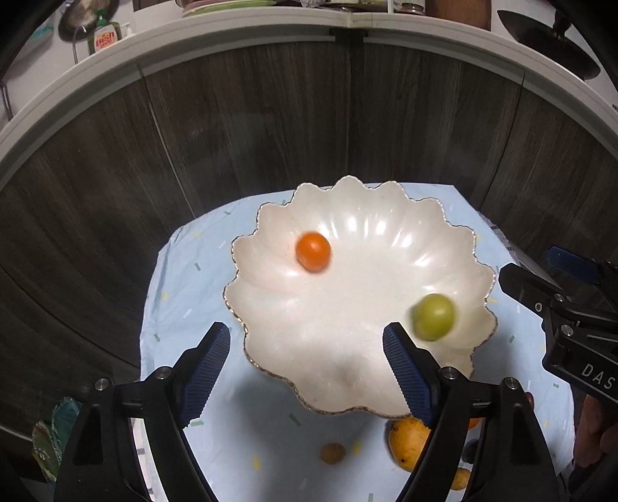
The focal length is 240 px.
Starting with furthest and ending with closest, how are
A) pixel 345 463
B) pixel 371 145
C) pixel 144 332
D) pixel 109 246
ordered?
1. pixel 371 145
2. pixel 109 246
3. pixel 144 332
4. pixel 345 463

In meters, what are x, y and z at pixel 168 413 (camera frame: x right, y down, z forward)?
(-0.041, 0.045, 0.051)

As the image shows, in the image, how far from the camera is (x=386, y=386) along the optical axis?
0.19 meters

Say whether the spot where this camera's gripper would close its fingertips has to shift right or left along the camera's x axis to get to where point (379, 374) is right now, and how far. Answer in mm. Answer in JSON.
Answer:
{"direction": "right", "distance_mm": 73}

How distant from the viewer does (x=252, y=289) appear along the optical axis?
0.24 m

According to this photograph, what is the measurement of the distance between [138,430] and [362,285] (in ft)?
1.07

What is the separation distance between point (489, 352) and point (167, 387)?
31.2 centimetres

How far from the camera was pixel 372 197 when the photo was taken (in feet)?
0.99

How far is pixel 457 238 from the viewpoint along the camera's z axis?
24.9 centimetres

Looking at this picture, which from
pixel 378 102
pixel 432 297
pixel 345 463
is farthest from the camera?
pixel 378 102

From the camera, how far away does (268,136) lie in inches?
16.73

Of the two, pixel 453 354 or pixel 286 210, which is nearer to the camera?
pixel 453 354

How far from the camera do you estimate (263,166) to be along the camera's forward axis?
46.6cm

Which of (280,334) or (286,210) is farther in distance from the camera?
(286,210)

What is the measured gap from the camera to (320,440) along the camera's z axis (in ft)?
0.58

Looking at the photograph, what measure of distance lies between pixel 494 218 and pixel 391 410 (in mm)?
448

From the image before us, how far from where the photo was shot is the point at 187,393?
65 millimetres

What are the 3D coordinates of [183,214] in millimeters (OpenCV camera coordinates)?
(-233, -89, 403)

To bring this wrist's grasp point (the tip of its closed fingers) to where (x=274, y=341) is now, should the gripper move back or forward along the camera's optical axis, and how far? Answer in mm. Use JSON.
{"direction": "forward", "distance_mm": 83}

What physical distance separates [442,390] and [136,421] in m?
0.31

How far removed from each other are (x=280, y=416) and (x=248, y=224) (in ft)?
0.89

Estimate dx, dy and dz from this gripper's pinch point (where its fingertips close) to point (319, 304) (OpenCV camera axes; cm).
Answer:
(1.6, 1.4, 13.3)

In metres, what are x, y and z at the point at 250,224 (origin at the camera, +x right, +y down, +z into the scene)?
(-0.085, -0.057, 0.354)

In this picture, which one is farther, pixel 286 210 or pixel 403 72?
pixel 403 72

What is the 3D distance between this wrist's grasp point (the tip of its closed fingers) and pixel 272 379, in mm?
126

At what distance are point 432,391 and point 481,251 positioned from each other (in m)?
0.33

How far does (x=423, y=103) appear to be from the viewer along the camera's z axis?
0.35 meters
